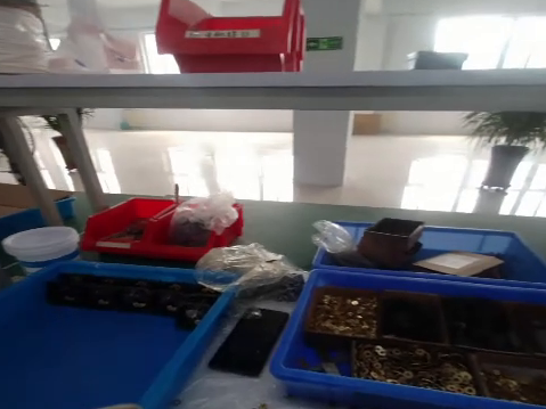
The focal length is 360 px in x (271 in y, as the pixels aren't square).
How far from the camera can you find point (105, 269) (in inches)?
26.70

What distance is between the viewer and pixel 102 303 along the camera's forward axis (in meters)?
0.637

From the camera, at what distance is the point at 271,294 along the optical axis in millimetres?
636

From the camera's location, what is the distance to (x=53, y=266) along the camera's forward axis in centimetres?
68.4

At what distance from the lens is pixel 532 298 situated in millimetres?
542

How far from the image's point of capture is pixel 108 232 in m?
0.900

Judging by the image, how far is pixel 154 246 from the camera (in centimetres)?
79.4

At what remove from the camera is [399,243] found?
740 mm

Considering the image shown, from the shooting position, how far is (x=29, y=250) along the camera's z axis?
727mm
